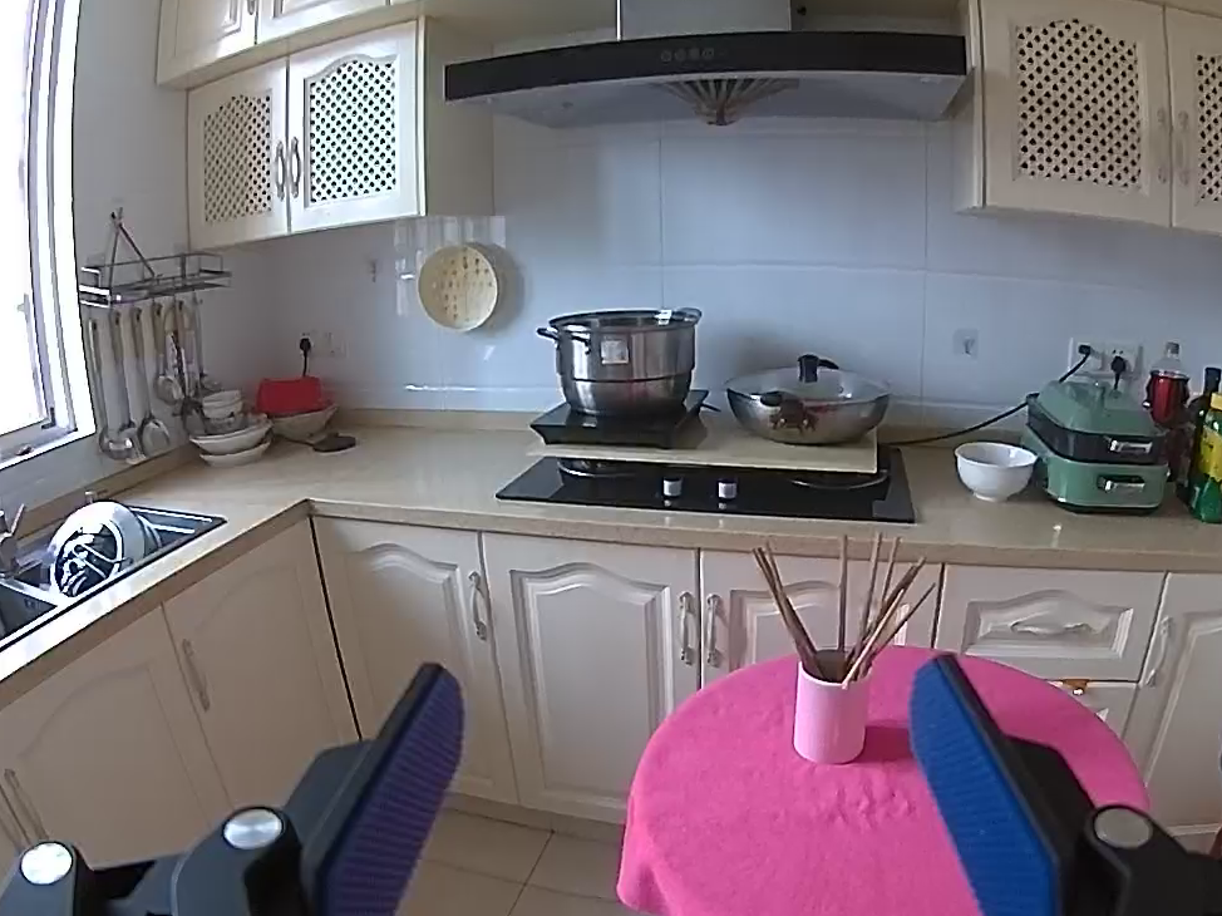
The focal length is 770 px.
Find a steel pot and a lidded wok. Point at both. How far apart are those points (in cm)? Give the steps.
Steel pot: pixel (625, 363), depth: about 140.0 cm
Lidded wok: pixel (808, 400), depth: about 131.8 cm
Gap in the image plane: about 33.1 cm
Depth gap = 140.0 - 131.8 = 8.2 cm
Straight-line distance = sqrt(gap in the image plane^2 + depth gap^2) = sqrt(33.1^2 + 8.2^2) = 34.1 cm
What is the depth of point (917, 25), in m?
1.358
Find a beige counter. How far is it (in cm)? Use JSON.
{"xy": [424, 458], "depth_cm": 165.4}
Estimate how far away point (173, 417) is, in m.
1.611
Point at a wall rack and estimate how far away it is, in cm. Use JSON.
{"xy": [149, 289], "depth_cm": 148.3}
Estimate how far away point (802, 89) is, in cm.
126.3
